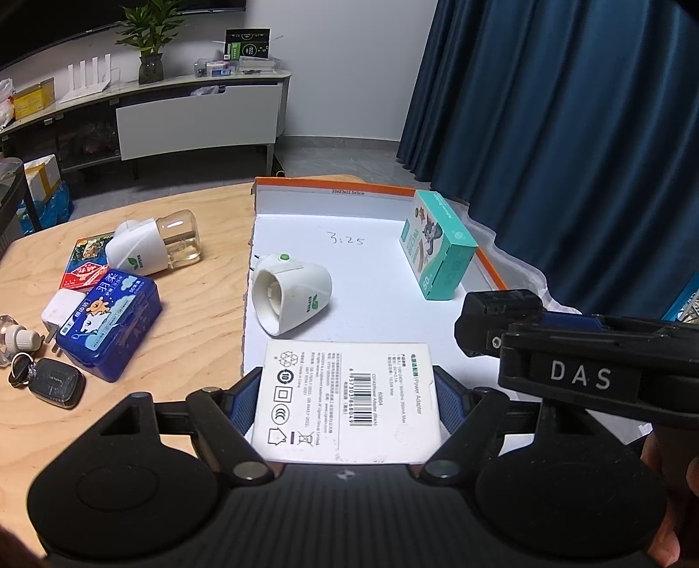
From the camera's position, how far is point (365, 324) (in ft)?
0.884

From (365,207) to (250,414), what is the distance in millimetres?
309

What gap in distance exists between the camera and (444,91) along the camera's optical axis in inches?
45.96

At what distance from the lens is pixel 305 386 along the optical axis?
0.415 ft

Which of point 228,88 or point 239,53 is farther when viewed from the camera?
point 239,53

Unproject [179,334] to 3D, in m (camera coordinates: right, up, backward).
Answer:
(-0.133, -0.027, -0.231)

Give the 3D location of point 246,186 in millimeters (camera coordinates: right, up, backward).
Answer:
(-138, 152, -407)

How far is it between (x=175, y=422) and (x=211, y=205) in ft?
1.109

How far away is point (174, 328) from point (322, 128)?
5.085ft

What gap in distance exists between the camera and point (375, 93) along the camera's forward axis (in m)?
1.418

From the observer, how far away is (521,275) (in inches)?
41.34

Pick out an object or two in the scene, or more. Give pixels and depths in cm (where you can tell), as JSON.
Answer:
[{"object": "white plug", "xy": [60, 310]}, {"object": "small bottle", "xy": [13, 341]}, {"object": "white plug-in diffuser", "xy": [290, 297], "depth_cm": 21.8}, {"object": "wooden table", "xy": [201, 306], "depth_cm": 25.6}, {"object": "orange-rimmed white tray", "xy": [371, 191], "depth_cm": 36.8}, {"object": "car key", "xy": [57, 386]}]

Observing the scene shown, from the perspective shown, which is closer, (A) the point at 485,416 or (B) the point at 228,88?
(A) the point at 485,416

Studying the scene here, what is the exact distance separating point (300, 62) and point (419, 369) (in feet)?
5.102

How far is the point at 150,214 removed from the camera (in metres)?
0.340

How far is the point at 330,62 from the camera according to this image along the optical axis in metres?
1.229

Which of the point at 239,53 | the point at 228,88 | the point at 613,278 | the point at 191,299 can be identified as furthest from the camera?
the point at 239,53

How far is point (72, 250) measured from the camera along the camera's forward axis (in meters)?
0.273
